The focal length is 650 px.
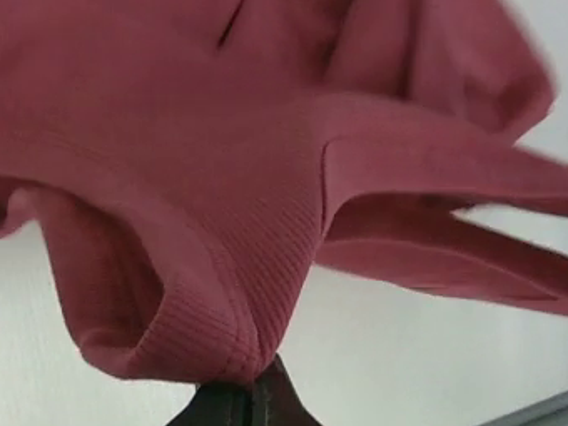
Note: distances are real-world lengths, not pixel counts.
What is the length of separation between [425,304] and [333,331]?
0.073 m

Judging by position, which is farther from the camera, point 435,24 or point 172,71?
point 435,24

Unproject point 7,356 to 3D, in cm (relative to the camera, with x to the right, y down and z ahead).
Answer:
(-12.5, 6.5, 28.3)

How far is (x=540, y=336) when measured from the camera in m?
0.491

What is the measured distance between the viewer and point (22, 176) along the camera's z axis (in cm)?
22.5

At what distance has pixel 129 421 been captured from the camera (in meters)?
0.317

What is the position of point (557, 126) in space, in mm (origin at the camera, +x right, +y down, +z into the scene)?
(191, -60, 477)

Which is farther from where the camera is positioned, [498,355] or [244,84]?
[498,355]

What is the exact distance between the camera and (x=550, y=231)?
48.7 centimetres

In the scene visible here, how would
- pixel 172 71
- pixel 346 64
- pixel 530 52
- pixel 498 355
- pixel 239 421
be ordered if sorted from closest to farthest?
pixel 239 421 < pixel 172 71 < pixel 346 64 < pixel 530 52 < pixel 498 355

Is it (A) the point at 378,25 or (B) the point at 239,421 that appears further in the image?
(A) the point at 378,25

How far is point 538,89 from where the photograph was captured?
42.6 cm

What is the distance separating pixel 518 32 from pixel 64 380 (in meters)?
0.330

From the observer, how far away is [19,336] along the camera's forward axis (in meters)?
0.286

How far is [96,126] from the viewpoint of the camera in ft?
0.816

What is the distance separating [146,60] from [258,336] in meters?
0.183

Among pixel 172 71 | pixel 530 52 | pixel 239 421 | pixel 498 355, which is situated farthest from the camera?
pixel 498 355

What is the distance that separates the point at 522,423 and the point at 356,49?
0.320 m

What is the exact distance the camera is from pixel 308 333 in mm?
374

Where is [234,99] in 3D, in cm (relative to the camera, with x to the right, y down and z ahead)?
(-2.2, -4.9, 29.1)

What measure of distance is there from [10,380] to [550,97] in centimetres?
35.7

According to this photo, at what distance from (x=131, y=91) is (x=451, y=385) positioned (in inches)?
11.83

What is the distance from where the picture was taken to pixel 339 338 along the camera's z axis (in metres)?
0.386
